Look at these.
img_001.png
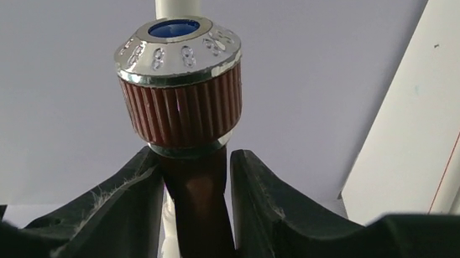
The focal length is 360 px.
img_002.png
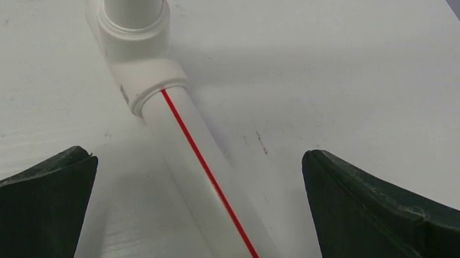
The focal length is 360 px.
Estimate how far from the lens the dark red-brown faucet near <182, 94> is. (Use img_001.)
8.7 centimetres
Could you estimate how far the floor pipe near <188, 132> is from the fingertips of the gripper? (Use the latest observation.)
2.5 centimetres
